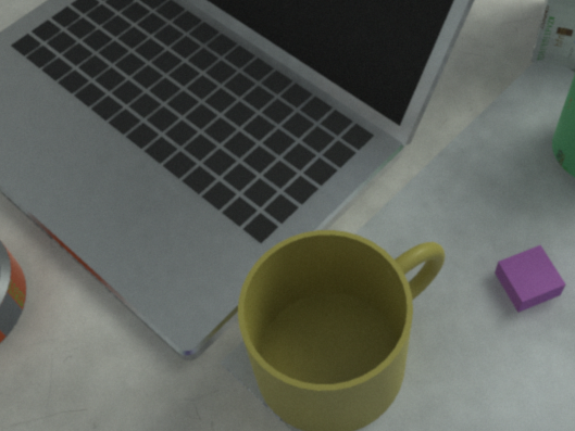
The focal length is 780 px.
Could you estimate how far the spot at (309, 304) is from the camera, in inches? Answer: The z-distance from the camera to the spot at (309, 304) is 18.7 in.
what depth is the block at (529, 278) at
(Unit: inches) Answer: The camera sees the block at (529, 278) at a depth of 18.1 in.
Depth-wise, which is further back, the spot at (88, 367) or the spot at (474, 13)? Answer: Looking at the spot at (88, 367) and the spot at (474, 13), the one further back is the spot at (474, 13).
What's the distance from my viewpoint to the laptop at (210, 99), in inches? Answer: Along the camera's viewing axis, the laptop at (210, 99) is 22.0 in out.
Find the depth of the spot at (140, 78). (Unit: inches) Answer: The spot at (140, 78) is at a depth of 22.5 in.
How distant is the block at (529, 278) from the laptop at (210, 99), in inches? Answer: The 3D distance between the laptop at (210, 99) and the block at (529, 278) comes to 9.9 in.
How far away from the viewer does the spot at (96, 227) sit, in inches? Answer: The camera's distance to the spot at (96, 227) comes out to 20.1 in.
